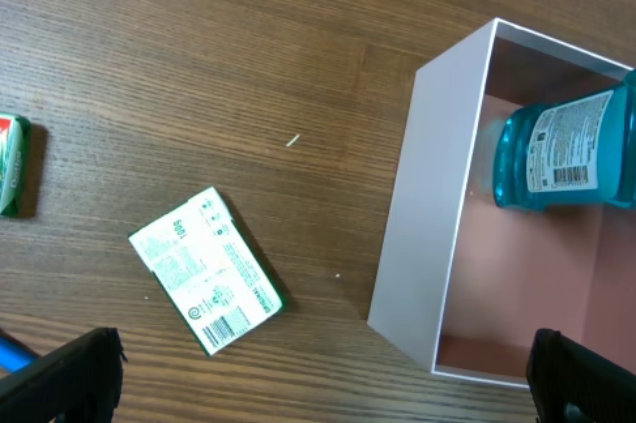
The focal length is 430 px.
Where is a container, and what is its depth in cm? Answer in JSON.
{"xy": [412, 246], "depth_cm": 25.9}
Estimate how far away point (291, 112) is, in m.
0.291
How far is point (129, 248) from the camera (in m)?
0.263
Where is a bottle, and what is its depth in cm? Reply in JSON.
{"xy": [594, 153], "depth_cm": 23.5}
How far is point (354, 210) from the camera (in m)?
0.300
